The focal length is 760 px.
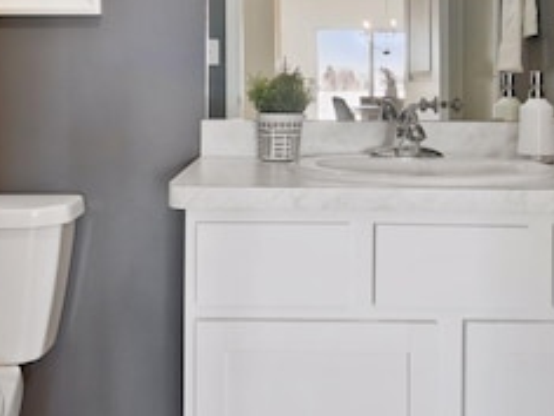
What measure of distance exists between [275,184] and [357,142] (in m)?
0.58

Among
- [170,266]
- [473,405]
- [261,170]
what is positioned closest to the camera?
[473,405]

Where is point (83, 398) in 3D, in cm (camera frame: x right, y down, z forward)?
(-49, 47, 201)

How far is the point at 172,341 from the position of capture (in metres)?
1.99

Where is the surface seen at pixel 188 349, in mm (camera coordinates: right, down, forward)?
(-156, 242, 1397)

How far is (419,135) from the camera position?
182 cm

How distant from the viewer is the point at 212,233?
137 centimetres

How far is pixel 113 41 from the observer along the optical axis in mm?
1877

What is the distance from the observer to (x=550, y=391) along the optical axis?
1.39 metres

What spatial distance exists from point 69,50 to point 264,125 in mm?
541

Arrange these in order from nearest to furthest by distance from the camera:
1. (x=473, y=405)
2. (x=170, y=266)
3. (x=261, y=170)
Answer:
(x=473, y=405) → (x=261, y=170) → (x=170, y=266)

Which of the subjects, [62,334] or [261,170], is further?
[62,334]

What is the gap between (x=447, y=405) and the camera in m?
1.40

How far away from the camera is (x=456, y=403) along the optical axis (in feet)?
4.58

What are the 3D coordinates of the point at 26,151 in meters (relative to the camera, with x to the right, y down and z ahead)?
(-0.63, -0.15, 1.91)

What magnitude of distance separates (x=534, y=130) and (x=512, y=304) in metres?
0.55

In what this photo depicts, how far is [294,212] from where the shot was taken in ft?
4.44

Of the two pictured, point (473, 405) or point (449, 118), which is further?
point (449, 118)

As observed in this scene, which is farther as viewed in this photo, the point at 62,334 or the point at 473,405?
the point at 62,334

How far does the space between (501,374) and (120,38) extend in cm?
116

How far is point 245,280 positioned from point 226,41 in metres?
0.74

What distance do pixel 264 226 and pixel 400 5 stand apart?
2.60ft

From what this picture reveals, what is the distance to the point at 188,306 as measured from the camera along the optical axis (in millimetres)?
1384
